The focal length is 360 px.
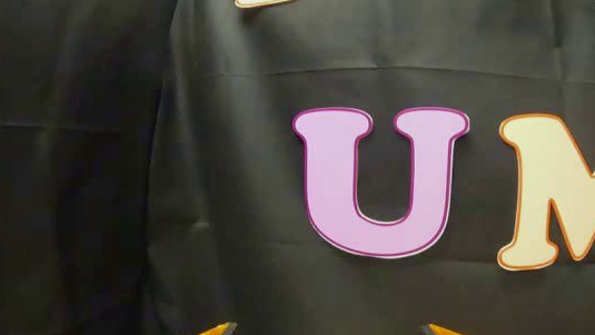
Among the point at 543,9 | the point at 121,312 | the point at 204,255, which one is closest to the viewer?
the point at 543,9

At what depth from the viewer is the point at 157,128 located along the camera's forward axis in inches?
28.26

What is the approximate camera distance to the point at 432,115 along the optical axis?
21.07 inches

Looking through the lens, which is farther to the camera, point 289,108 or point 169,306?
point 169,306

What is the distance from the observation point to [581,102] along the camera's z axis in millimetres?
446

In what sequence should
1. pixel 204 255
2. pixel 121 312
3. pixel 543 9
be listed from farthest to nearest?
pixel 204 255 → pixel 121 312 → pixel 543 9

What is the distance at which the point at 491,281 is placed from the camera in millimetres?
508

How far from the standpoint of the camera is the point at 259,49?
0.662 m

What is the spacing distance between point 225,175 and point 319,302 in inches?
13.35

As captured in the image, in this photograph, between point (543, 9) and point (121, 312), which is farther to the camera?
point (121, 312)

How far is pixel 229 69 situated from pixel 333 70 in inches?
8.73

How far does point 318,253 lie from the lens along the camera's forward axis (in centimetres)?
62.2

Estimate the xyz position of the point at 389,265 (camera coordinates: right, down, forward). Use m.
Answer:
(0.157, 0.193, 0.571)

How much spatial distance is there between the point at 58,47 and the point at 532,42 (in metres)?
0.792

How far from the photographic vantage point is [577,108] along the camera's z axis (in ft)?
1.471

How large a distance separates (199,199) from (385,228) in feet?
1.287

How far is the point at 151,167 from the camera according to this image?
714 mm

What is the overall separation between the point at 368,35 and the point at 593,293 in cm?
68.5

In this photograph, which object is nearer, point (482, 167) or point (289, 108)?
point (482, 167)

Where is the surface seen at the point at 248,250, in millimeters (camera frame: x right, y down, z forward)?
(-101, 190, 685)

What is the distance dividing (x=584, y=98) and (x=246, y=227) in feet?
2.268

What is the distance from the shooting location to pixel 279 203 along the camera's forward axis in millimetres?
646

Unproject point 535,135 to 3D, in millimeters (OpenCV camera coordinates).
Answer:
(384, -62, 475)
